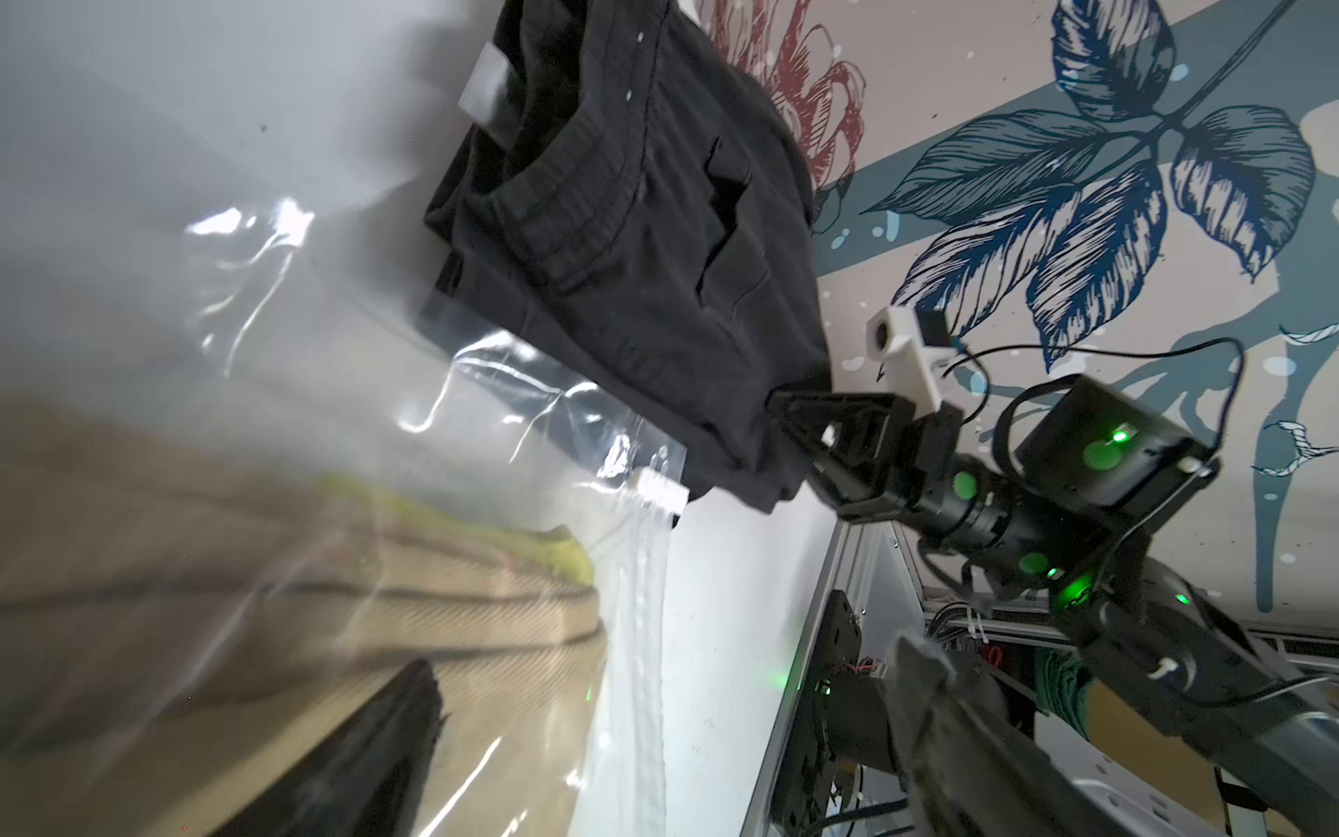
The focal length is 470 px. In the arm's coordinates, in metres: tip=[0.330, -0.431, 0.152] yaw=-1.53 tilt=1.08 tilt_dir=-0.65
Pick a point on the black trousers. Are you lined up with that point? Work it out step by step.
Black trousers: at (625, 231)
Spot straight below the gripper: (514, 643)
Error right in the picture ≈ 0.043 m
Error up in the picture ≈ 0.147 m
Picture right, in the arm's axes = (cos(yaw), sin(yaw)) = (cos(-1.53), sin(-1.53)) = (0.041, -0.999)
Picture up, in the arm's axes = (-sin(yaw), cos(yaw)) = (0.999, 0.041)
Move = error right × picture right + error up × picture up = 0.043 × (0.041, -0.999) + 0.147 × (0.999, 0.041) = (0.149, -0.037) m
Goal = tip + move = (0.330, -0.431) + (0.149, -0.037) = (0.479, -0.468) m
Length of the move = √(0.149² + (-0.037)²) = 0.154 m
Lined up (within 0.02 m)? 0.154 ≥ 0.02, so no
